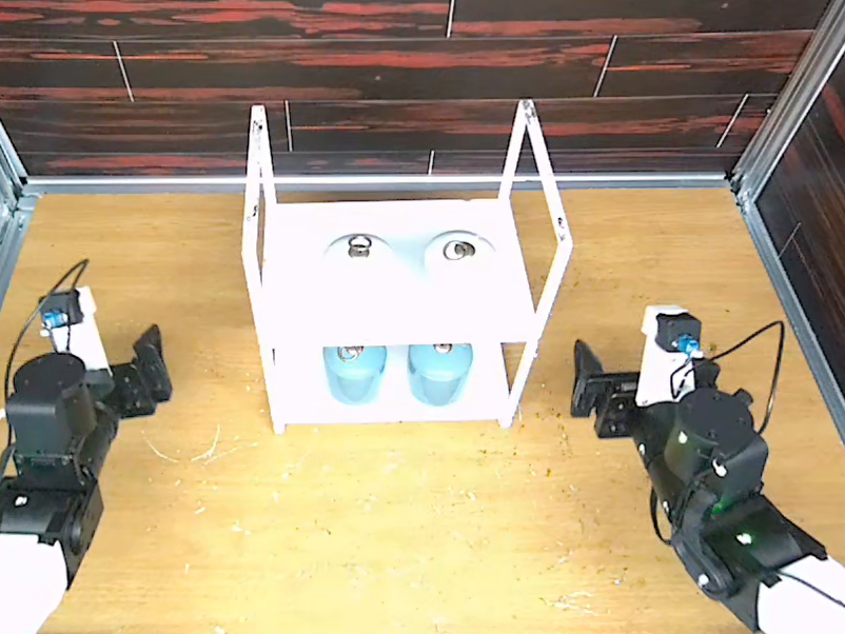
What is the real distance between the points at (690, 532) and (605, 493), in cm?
30.5
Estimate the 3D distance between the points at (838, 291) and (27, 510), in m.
1.032
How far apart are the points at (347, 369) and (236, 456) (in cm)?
18.1
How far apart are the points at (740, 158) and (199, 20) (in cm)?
87.3
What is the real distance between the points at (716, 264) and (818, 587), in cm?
66.7
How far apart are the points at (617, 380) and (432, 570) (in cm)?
31.1
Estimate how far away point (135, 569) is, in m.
0.862
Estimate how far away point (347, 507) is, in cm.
90.8
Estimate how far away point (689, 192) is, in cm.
124.2
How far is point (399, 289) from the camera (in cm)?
95.7
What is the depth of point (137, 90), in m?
1.116
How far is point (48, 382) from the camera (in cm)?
62.0
